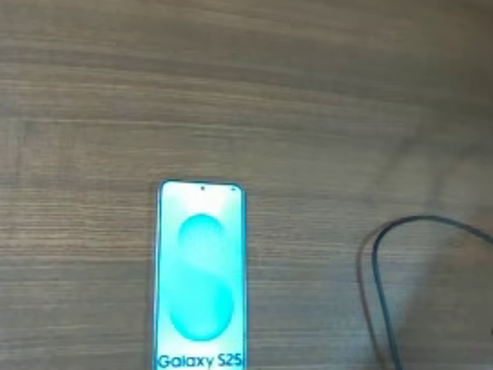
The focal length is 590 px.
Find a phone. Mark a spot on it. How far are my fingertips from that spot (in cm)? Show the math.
Where the fingertips would meet: at (227, 323), depth ≈ 9.5 cm
Phone: at (202, 229), depth ≈ 46.2 cm
Forward = object depth - fingertip depth = 46.2 - 9.5 = 36.7 cm
Right of the fingertips ≈ -2.3 cm
Down from the fingertips ≈ 5.6 cm
Distance = √(forward² + right² + down²) = √(36.7² + (-2.3)² + 5.6²) = 37.2 cm
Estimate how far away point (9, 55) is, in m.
0.460
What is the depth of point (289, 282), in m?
0.481
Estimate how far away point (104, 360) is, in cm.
41.6
